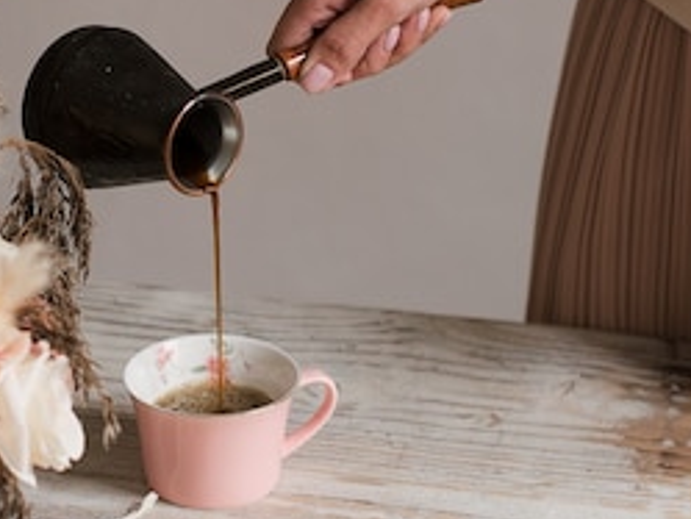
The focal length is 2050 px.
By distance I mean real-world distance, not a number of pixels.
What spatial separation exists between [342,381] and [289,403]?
117 mm

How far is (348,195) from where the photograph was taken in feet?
9.13

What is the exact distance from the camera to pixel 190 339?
4.29 ft

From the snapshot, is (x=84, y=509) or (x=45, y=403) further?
(x=84, y=509)

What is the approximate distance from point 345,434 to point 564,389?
16 centimetres

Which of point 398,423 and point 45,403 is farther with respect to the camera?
point 398,423

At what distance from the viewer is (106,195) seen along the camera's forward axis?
9.41 ft

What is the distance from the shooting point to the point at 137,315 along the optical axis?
1.49 m

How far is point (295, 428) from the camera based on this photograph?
1340 mm

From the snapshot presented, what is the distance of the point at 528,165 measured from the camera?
8.93ft

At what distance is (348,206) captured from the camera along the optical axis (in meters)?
2.79

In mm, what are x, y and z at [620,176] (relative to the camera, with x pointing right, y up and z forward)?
(198, 61, 1515)

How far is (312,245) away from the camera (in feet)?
9.28

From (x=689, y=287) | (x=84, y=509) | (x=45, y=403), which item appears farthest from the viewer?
(x=689, y=287)

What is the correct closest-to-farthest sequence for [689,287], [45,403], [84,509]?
[45,403], [84,509], [689,287]

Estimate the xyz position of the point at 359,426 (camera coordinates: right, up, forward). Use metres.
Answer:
(0.01, -0.11, 1.35)

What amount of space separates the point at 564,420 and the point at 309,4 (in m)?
0.32

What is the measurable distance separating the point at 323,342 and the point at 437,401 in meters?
0.11

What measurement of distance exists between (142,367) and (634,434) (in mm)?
321

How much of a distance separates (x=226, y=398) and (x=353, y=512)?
11cm

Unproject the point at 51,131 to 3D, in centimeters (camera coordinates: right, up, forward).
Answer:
(-18, 8, 125)

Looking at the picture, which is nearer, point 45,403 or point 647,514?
point 45,403

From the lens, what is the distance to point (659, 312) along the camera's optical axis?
1525mm
